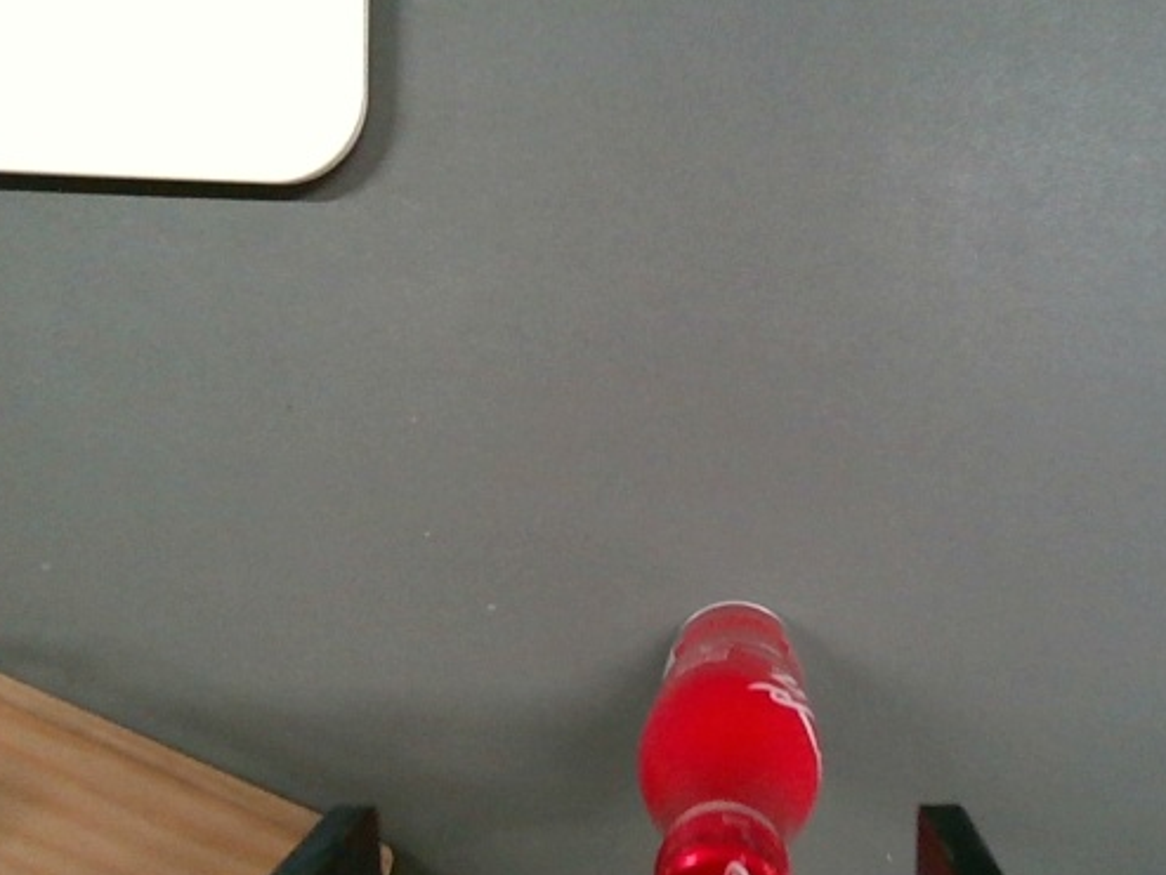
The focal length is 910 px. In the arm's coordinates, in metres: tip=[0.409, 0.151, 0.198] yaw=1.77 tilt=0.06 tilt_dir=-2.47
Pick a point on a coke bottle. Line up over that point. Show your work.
Coke bottle: at (732, 758)
Spot straight below the gripper: (687, 603)
Offset right in the picture ≈ 0.016 m
Offset up in the picture ≈ -0.015 m
Picture right, in the arm's axes = (cos(yaw), sin(yaw)) = (cos(1.77), sin(1.77)) = (-0.198, 0.980)
Picture up, in the arm's axes = (-sin(yaw), cos(yaw)) = (-0.980, -0.198)
Move = offset right × picture right + offset up × picture up = 0.016 × (-0.198, 0.980) + (-0.015) × (-0.980, -0.198) = (0.012, 0.019) m
New position = tip + move = (0.409, 0.151) + (0.012, 0.019) = (0.421, 0.170) m
Length of the move = √(0.012² + 0.019²) = 0.022 m
Lined up already (within 0.02 m)? 0.022 ≥ 0.02, so no
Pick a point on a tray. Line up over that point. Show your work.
Tray: at (142, 62)
Spot straight below the gripper: (687, 603)
Offset right in the picture ≈ -0.204 m
Offset up in the picture ≈ 0.214 m
Picture right, in the arm's axes = (cos(yaw), sin(yaw)) = (cos(1.77), sin(1.77)) = (-0.198, 0.980)
Picture up, in the arm's axes = (-sin(yaw), cos(yaw)) = (-0.980, -0.198)
Move = offset right × picture right + offset up × picture up = -0.204 × (-0.198, 0.980) + 0.214 × (-0.980, -0.198) = (-0.169, -0.242) m
New position = tip + move = (0.409, 0.151) + (-0.169, -0.242) = (0.240, -0.091) m
Length of the move = √((-0.169)² + (-0.242)²) = 0.295 m
Lined up already (within 0.02 m)? 0.295 ≥ 0.02, so no
